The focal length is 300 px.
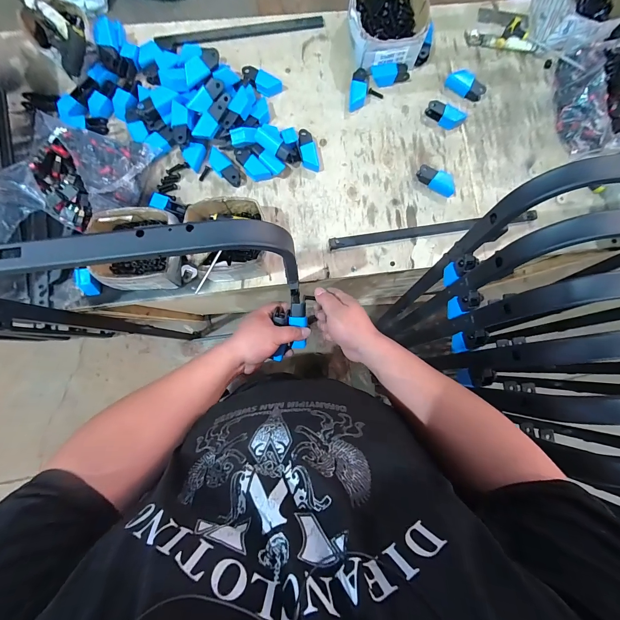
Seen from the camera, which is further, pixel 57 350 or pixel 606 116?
pixel 57 350

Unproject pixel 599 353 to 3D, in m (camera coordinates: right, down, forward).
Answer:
(0.322, 0.049, 0.338)

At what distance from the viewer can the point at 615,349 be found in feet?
1.109

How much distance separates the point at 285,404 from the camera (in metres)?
0.330

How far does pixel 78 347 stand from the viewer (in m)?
1.325

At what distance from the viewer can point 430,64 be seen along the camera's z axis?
2.345ft

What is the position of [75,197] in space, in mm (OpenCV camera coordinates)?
(-457, -219, 592)

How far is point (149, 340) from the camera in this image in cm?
135.5

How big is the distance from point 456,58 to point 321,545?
98.3 cm

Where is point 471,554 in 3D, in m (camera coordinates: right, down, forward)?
(0.099, 0.151, 0.187)

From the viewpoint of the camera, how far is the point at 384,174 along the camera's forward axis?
26.59 inches

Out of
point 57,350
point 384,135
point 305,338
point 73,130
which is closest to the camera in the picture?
point 305,338

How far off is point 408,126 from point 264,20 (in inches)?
16.61

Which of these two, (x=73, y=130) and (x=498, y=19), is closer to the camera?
(x=73, y=130)

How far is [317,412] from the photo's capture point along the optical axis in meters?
0.313

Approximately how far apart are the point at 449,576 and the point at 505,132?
2.867ft

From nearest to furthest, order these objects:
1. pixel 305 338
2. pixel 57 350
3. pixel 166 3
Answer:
pixel 305 338, pixel 57 350, pixel 166 3

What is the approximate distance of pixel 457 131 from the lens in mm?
701

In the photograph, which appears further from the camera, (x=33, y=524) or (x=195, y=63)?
(x=195, y=63)

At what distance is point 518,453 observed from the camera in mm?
304

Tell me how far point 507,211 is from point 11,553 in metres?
0.617

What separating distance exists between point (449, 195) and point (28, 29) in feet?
3.005

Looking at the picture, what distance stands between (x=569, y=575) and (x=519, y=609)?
67 mm
